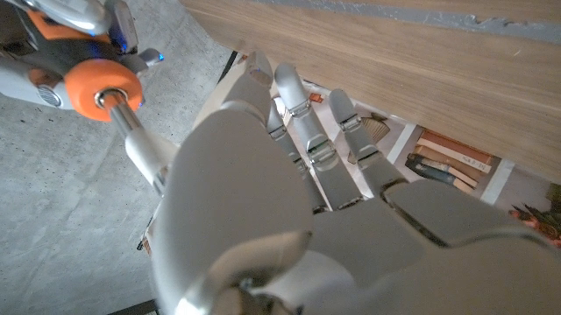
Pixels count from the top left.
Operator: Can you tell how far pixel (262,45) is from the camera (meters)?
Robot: 0.599 m.
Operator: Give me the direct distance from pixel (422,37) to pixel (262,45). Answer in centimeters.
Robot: 44.7 cm.
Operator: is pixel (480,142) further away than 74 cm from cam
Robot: Nope.
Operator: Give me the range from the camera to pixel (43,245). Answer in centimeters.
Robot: 77.9 cm.
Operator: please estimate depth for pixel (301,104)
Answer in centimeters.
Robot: 13.4 cm.
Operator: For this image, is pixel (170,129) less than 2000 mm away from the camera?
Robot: Yep.
